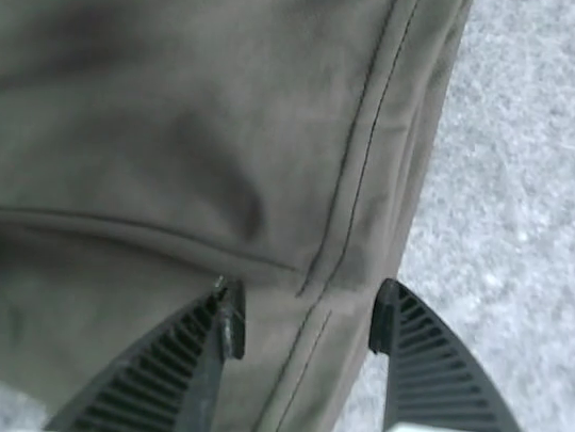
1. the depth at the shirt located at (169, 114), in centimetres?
15.5 cm.
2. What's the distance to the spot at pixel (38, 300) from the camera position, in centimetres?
15.0 cm.
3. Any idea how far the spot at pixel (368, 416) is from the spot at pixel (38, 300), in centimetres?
10.8 cm.
